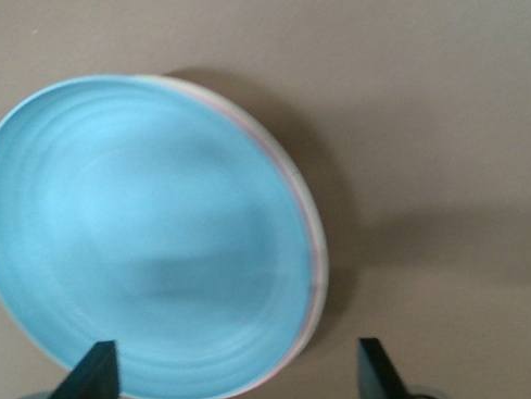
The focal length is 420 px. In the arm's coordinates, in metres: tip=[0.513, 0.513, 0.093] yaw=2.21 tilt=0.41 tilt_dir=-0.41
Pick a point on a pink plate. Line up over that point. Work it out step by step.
Pink plate: at (319, 269)
Where the gripper would land: (291, 267)
Offset right in the picture ≈ 0.016 m
Offset up in the picture ≈ 0.003 m
Picture right, in the arm's axes = (cos(yaw), sin(yaw)) = (cos(2.21), sin(2.21)) = (-0.597, 0.803)
Picture up, in the arm's axes = (-sin(yaw), cos(yaw)) = (-0.803, -0.597)
Move = offset right × picture right + offset up × picture up = 0.016 × (-0.597, 0.803) + 0.003 × (-0.803, -0.597) = (-0.012, 0.011) m
Goal = tip + move = (0.513, 0.513) + (-0.012, 0.011) = (0.501, 0.524) m
Distance to move = √((-0.012)² + 0.011²) = 0.016 m
Lined up to begin with (within 0.02 m)? 0.016 < 0.02, so yes
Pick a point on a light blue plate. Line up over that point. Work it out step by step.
Light blue plate: at (141, 240)
Where the gripper would land: (291, 267)
Offset right in the picture ≈ -0.094 m
Offset up in the picture ≈ 0.001 m
Picture right, in the arm's axes = (cos(yaw), sin(yaw)) = (cos(2.21), sin(2.21)) = (-0.597, 0.803)
Picture up, in the arm's axes = (-sin(yaw), cos(yaw)) = (-0.803, -0.597)
Move = offset right × picture right + offset up × picture up = -0.094 × (-0.597, 0.803) + 0.001 × (-0.803, -0.597) = (0.055, -0.076) m
Goal = tip + move = (0.513, 0.513) + (0.055, -0.076) = (0.568, 0.437) m
Distance to move = √(0.055² + (-0.076)²) = 0.094 m
Lined up to begin with (within 0.02 m)? 0.094 ≥ 0.02, so no
